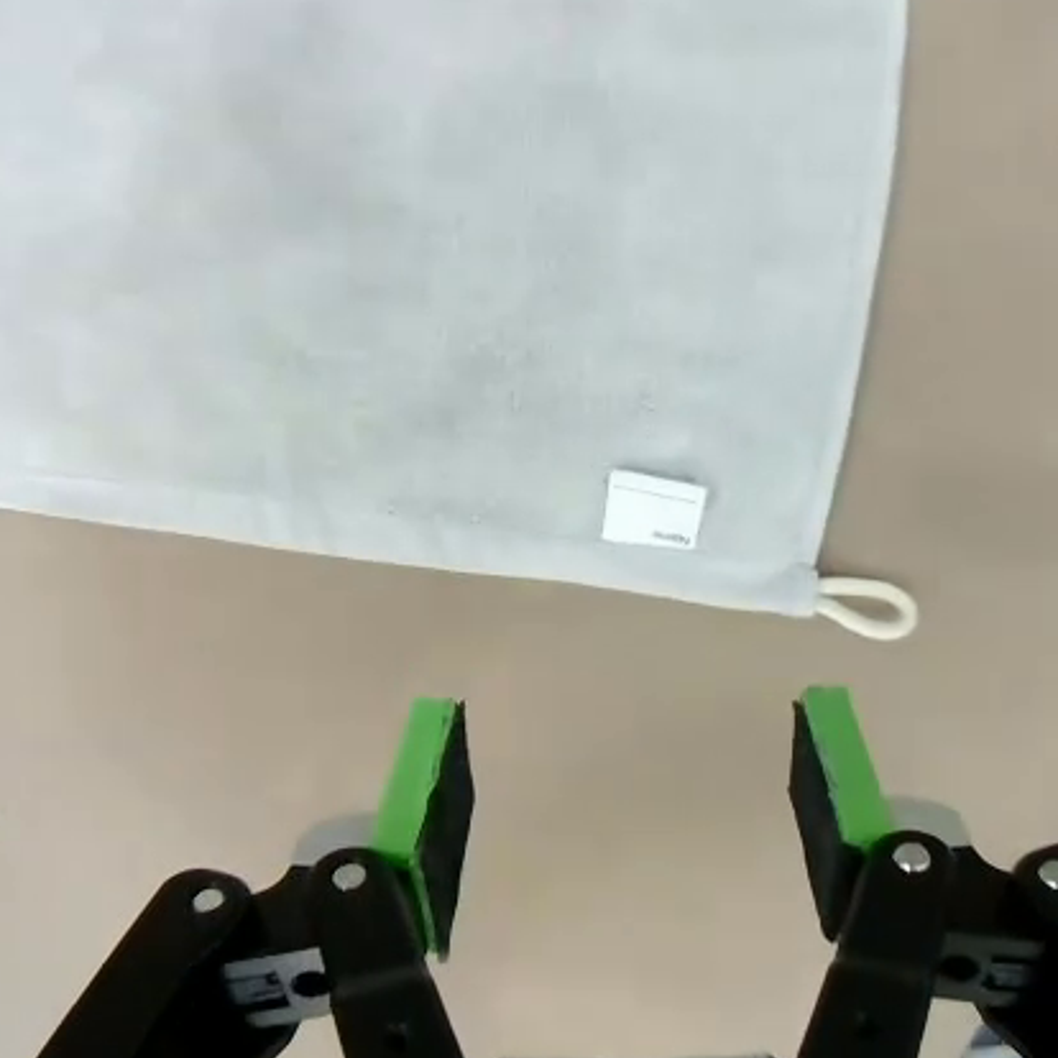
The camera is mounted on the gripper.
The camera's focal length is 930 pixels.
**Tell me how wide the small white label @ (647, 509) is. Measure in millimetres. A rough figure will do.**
~31 mm

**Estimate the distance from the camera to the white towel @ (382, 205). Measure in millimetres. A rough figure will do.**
~277 mm

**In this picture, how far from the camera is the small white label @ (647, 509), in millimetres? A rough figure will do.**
~303 mm

